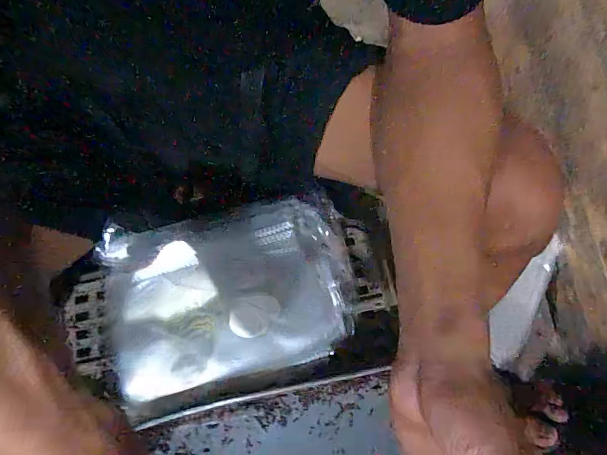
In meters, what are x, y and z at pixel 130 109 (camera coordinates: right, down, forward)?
(-0.170, -0.115, 0.392)

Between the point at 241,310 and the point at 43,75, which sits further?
the point at 241,310

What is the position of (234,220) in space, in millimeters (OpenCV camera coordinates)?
(-75, -8, 437)

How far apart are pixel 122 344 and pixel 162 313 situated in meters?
0.04

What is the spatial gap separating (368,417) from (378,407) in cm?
1.4

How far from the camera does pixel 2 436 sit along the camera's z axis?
6.91 inches

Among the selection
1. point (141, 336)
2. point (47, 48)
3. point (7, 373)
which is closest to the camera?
point (7, 373)

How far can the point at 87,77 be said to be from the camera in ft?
1.18

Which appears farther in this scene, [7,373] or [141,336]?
[141,336]

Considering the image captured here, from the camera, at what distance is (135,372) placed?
386 mm

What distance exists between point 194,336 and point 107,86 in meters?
0.26

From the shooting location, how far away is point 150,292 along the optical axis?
0.42m

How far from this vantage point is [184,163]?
426 mm

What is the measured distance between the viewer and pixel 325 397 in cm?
43.6

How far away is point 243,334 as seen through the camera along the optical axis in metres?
0.41

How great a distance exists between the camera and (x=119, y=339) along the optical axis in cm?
39.2

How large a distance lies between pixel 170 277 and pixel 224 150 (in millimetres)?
147

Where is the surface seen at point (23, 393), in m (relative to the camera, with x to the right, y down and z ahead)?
(-0.132, 0.078, 0.188)

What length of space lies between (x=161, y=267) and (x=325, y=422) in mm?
240

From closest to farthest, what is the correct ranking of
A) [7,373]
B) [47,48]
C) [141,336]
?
[7,373] → [47,48] → [141,336]

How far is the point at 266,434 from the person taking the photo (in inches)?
16.93

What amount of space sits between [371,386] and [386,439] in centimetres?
5.3

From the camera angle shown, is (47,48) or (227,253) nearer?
(47,48)
